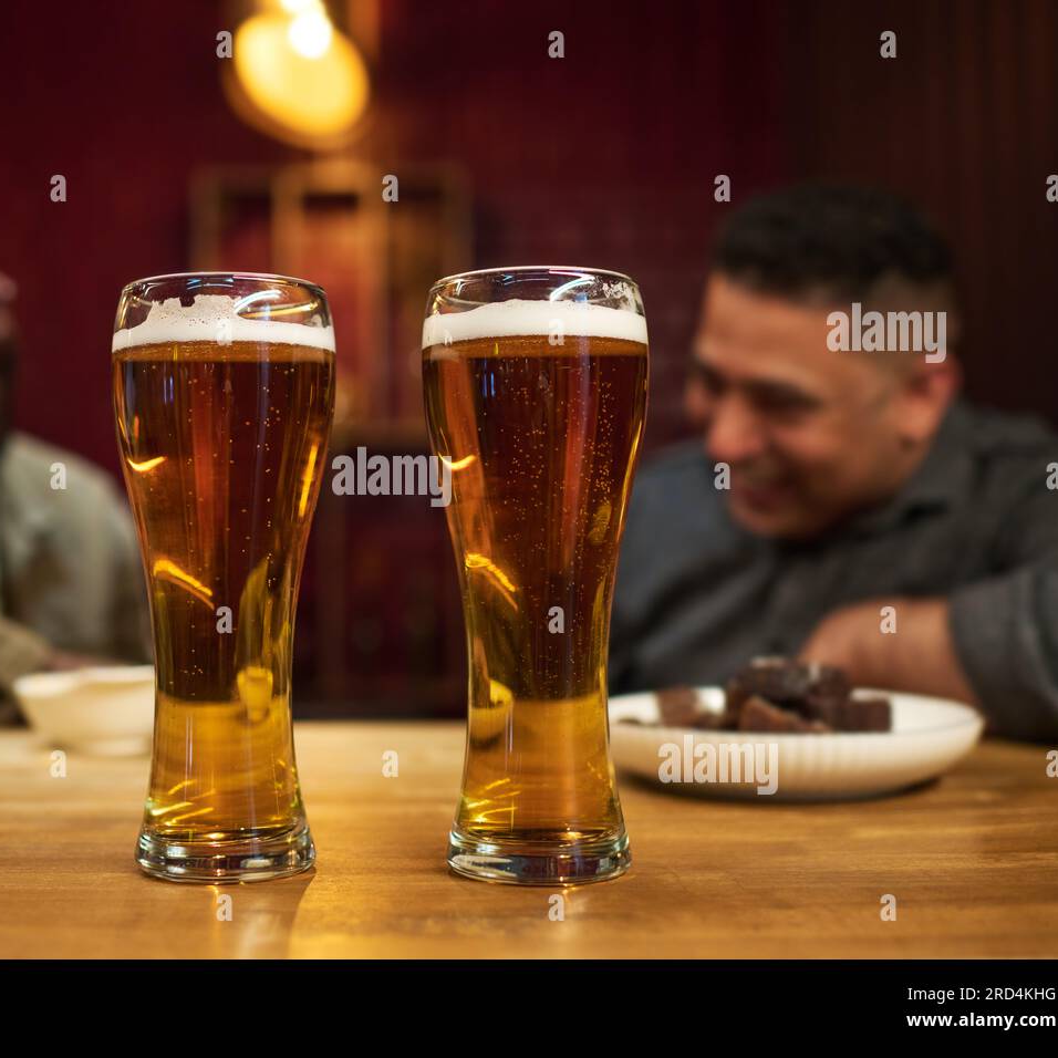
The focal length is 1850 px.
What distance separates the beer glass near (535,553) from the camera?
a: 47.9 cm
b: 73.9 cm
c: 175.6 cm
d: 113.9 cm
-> b: 73.9 cm
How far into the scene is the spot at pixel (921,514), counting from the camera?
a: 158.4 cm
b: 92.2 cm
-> a: 158.4 cm
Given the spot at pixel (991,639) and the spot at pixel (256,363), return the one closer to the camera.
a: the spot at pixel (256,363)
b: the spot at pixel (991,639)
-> a: the spot at pixel (256,363)
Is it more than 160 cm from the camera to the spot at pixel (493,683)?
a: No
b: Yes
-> a: No
